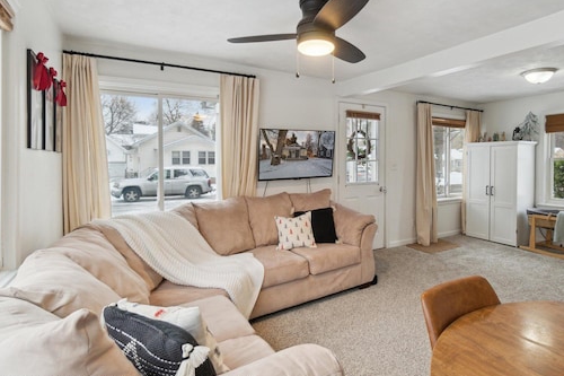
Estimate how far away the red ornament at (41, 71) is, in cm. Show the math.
Edge pixels: (41, 52), (41, 91)
Physical span ≈ 23.4 cm
Span in pixels = 91 − 52 = 39 px
Focal length ≈ 320 px
Distance from the camera = focal length × physical span ÷ span in pixels = 320 × 23.4 ÷ 39 = 192.0 cm
